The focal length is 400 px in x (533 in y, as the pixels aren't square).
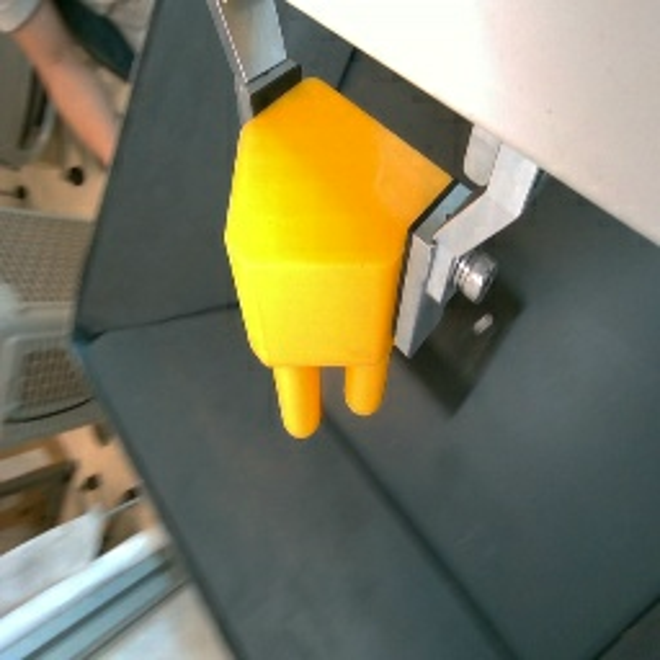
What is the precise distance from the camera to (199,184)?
0.512 m

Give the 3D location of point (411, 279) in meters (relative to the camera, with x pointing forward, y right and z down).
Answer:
(0.119, 0.026, -0.011)

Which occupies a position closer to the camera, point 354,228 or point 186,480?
point 354,228

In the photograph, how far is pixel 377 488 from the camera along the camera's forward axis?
0.485 metres

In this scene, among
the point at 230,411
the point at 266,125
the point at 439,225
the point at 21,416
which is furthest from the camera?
the point at 21,416

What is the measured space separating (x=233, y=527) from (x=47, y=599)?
0.633 ft

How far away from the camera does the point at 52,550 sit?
45.7 centimetres

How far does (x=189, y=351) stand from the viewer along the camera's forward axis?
0.558m

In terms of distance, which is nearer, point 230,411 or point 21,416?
point 230,411

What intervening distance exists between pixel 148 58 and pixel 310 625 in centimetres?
50.6

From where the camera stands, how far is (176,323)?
578 millimetres

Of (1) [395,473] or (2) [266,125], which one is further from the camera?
(1) [395,473]

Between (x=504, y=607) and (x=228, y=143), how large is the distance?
50.5cm

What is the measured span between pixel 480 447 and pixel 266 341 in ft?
1.177

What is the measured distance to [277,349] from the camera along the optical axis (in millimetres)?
135

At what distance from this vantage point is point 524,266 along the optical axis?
396mm

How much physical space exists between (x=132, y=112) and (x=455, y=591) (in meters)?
0.555

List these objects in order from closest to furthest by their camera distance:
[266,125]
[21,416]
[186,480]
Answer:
[266,125] → [186,480] → [21,416]

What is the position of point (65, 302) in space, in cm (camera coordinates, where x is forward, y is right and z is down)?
(116.8, -75.2, -6.0)

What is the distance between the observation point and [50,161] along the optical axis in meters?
2.115

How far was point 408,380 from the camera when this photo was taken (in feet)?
1.523

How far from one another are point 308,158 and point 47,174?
8.646 feet

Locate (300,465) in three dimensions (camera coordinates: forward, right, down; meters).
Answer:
(0.493, -0.027, 0.125)
